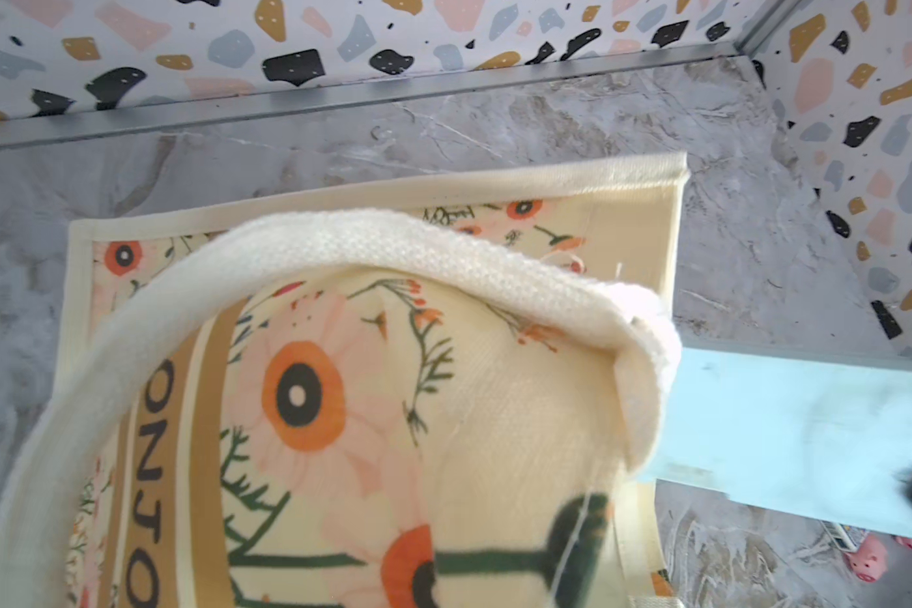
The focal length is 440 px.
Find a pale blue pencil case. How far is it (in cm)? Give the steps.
Location: (813, 429)
Opposite edges: (812, 517), (844, 363)
Span in pixels = √((844 − 812)² + (517 − 363)²) = 157 px
Actual span ≈ 5.9 cm
Depth = focal length × actual span ÷ span in pixels = 440 × 5.9 ÷ 157 = 16.5 cm
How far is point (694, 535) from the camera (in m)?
0.45
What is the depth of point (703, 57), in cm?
63.2
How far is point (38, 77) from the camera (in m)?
0.34
